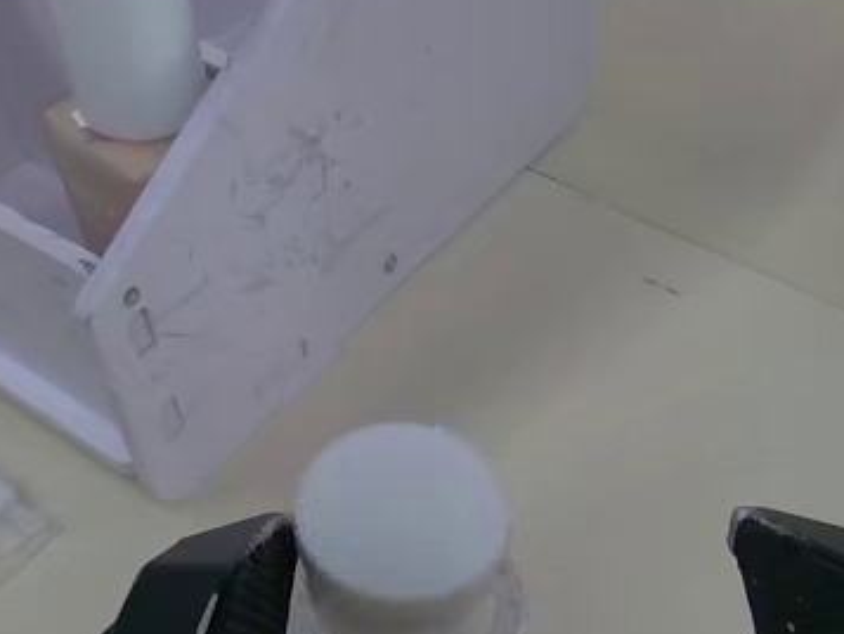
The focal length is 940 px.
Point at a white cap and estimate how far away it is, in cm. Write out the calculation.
Location: (400, 514)
Endpoints: (299, 541), (507, 541)
Size in pixels = 507 - 299 = 208 px
True size ≈ 2.1 cm
Depth = focal length · true size / size in pixels = 940 · 2.1 / 208 = 9.5 cm
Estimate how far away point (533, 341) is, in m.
0.249
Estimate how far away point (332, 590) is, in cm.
9.0
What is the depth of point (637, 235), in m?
0.275
